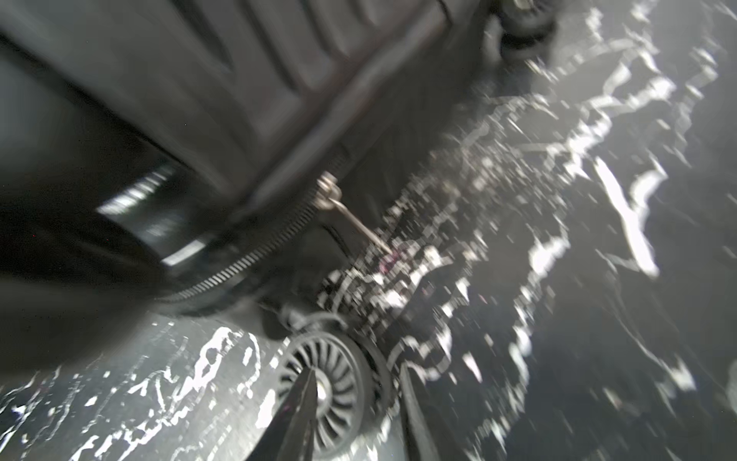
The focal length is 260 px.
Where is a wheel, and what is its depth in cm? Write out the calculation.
Pixel: (526, 16)
Edge pixels: (499, 19), (554, 19)
Span in pixels = 554 - 499 = 55 px
True span: about 5.2 cm
Depth = focal length * true span / span in pixels = 260 * 5.2 / 55 = 24.6 cm
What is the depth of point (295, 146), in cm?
9.5
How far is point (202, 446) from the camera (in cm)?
17.1
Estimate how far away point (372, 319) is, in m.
0.177
